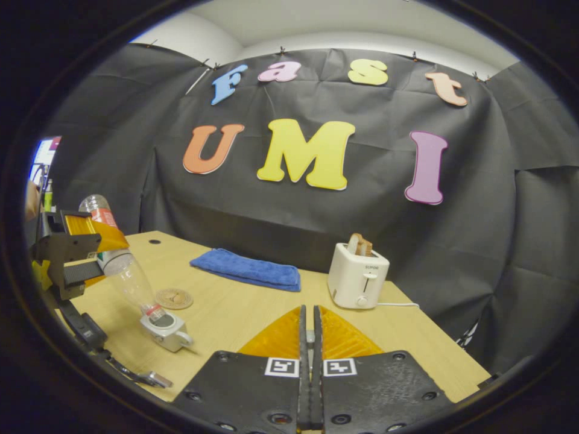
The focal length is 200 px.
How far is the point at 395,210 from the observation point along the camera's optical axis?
0.60 metres

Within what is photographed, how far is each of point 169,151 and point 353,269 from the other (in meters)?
1.08

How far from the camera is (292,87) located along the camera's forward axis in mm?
720

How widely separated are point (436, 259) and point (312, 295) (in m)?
0.46

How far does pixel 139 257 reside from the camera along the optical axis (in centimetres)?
55.7

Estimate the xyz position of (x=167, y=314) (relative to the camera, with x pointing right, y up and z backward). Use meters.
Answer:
(-0.197, -0.165, -0.232)

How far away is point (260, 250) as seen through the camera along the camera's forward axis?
2.559 feet

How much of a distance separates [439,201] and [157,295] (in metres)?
0.89

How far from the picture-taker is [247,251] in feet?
2.62

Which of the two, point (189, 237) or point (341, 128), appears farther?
point (189, 237)

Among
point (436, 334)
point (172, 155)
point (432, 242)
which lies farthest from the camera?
point (172, 155)

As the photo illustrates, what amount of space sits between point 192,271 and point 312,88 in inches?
36.57

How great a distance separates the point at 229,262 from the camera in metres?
0.67

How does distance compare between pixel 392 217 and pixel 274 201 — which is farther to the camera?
pixel 274 201

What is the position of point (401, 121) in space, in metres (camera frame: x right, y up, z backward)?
(0.400, 0.416, -0.572)

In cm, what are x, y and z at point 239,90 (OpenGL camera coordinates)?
(-27.1, 74.0, -80.3)

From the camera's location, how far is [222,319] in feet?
1.15

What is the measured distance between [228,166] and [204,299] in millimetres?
628

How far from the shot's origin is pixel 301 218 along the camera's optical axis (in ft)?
2.34

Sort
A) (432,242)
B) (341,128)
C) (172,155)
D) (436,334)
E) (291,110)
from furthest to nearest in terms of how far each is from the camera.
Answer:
(172,155), (291,110), (341,128), (432,242), (436,334)

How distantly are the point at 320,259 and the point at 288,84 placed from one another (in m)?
0.88

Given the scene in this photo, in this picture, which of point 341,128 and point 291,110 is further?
point 291,110

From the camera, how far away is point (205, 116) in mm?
855
